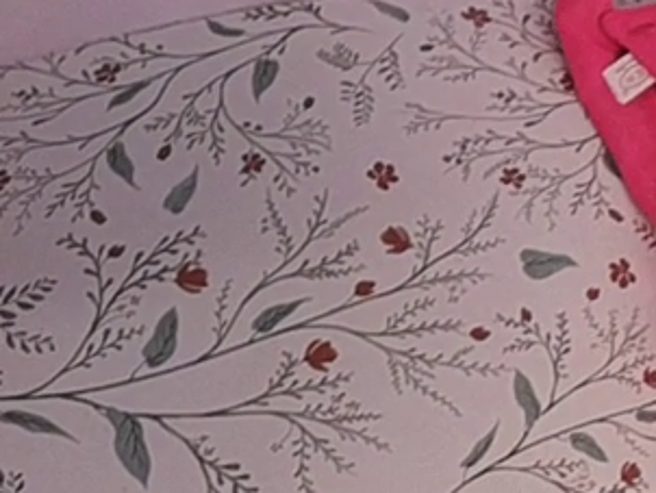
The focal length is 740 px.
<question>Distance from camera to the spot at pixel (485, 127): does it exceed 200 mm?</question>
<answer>Yes.</answer>
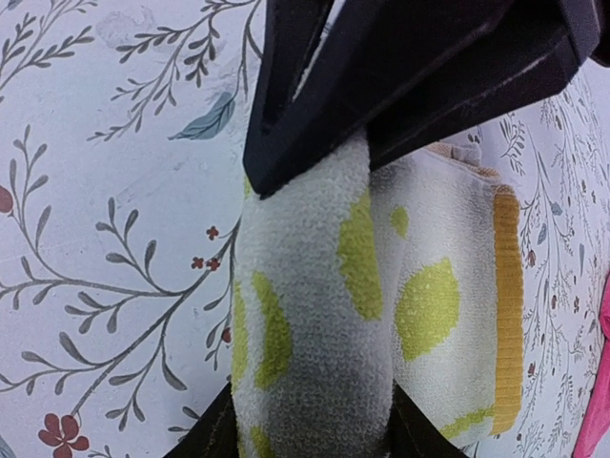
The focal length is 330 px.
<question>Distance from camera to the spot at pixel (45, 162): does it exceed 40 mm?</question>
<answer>Yes.</answer>
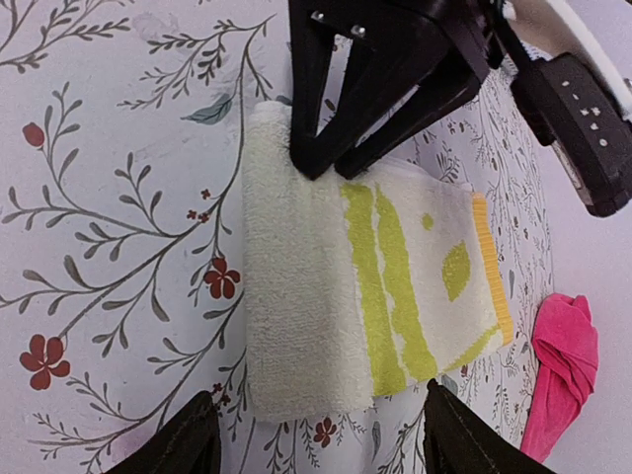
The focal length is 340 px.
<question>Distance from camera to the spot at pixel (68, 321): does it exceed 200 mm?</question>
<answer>No.</answer>
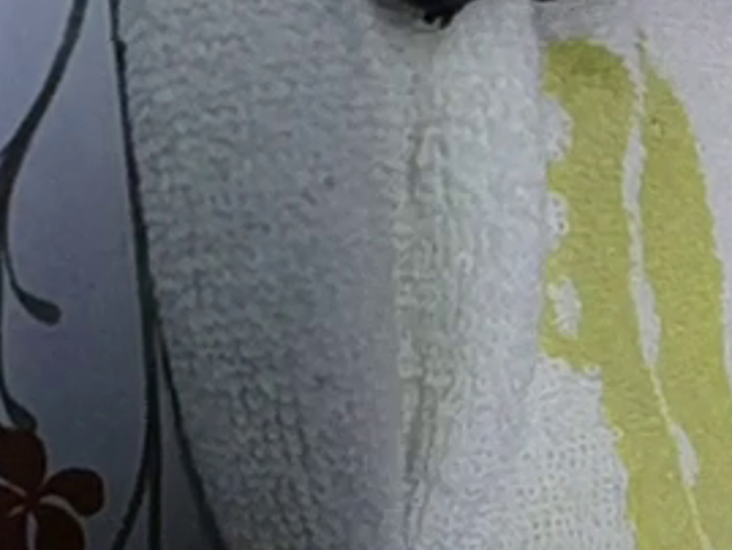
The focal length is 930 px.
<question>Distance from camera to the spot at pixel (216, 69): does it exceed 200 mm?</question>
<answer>No.</answer>
